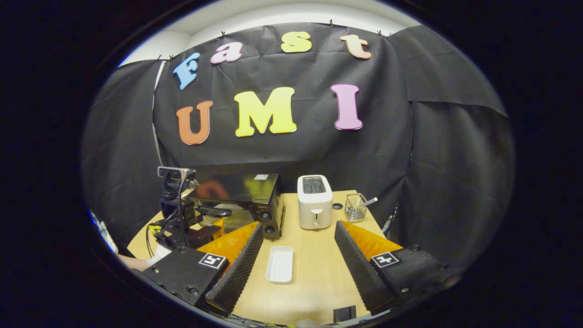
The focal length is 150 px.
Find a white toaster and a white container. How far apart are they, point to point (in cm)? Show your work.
White toaster: at (314, 192), depth: about 48.6 cm
White container: at (278, 274), depth: about 29.8 cm
Gap across the image: about 27.1 cm
Depth gap = 48.6 - 29.8 = 18.8 cm
Straight-line distance = sqrt(gap across the image^2 + depth gap^2) = sqrt(27.1^2 + 18.8^2) = 33.0 cm
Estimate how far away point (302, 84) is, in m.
0.673
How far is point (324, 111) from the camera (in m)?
0.703
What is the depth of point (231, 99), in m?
0.707
